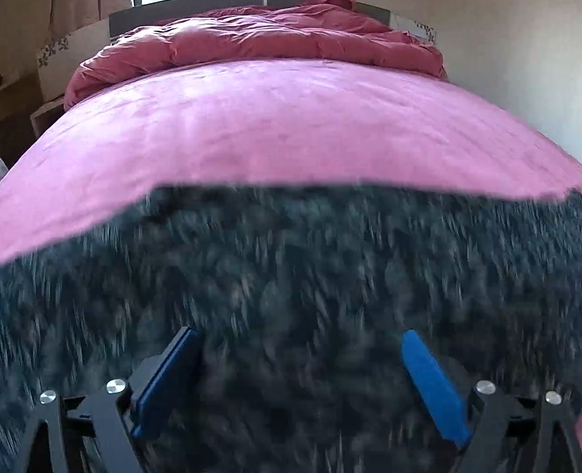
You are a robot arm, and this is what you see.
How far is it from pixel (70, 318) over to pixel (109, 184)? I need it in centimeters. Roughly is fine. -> about 14 cm
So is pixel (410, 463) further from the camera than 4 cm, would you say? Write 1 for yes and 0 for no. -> 1
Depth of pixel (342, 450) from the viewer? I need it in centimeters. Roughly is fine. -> about 8 cm
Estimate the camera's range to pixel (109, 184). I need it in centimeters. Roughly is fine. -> about 20 cm
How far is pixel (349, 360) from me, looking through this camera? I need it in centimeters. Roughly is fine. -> about 11 cm
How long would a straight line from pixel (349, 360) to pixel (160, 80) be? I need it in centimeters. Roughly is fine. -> about 76 cm
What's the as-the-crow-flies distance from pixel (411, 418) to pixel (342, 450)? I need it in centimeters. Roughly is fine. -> about 3 cm
